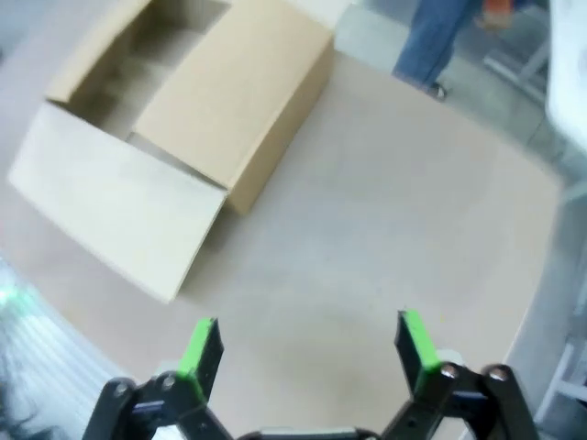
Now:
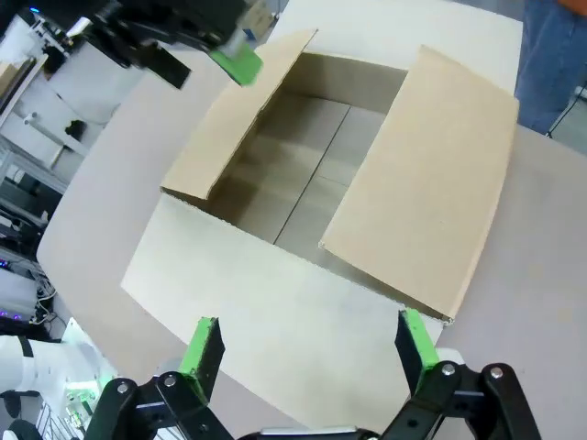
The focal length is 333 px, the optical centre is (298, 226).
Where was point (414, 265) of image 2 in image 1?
[199, 145]
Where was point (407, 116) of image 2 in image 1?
[218, 38]
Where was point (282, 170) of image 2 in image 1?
[142, 84]
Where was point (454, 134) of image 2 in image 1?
[255, 52]
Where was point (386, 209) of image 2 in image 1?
[184, 104]
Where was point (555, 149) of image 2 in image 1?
[383, 80]
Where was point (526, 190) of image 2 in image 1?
[344, 109]
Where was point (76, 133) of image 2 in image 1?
out of view
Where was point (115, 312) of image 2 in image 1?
[4, 210]
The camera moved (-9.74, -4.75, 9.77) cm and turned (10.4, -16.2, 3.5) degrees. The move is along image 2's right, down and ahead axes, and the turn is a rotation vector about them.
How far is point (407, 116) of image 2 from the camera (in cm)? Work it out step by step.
Same point in image 1: (218, 38)
Lens distortion: too large to triangulate
Depth ≈ 27.4 cm
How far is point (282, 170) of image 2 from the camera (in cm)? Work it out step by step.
Same point in image 1: (142, 84)
Lens distortion: too large to triangulate
Depth ≈ 45.4 cm
